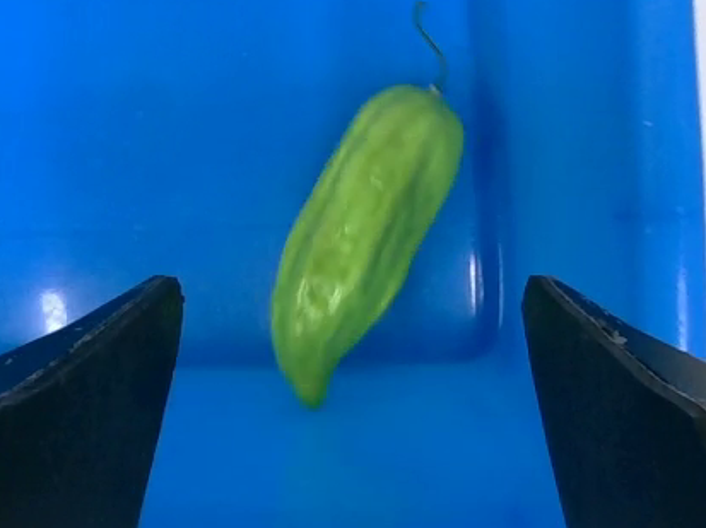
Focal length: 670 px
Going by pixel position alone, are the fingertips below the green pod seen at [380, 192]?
Yes.

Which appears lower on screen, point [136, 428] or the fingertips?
Point [136, 428].

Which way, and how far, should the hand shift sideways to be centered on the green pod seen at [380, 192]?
Right 0.009 meters.

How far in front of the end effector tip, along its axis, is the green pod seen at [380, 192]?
0.085 meters.

